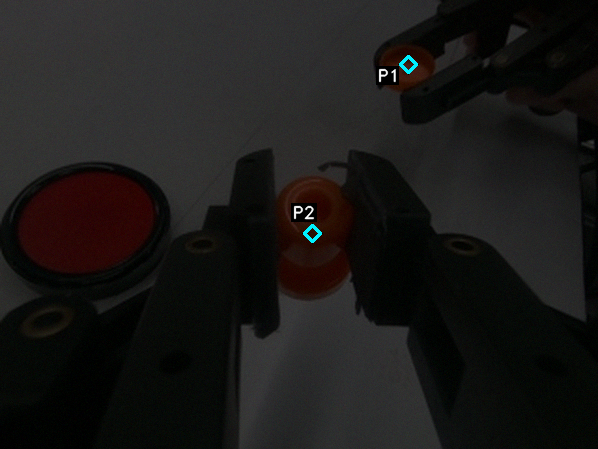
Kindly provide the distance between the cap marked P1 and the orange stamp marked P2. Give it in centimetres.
roughly 14.9 cm

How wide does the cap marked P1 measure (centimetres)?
roughly 2.9 cm

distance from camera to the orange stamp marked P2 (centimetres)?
roughly 9.7 cm

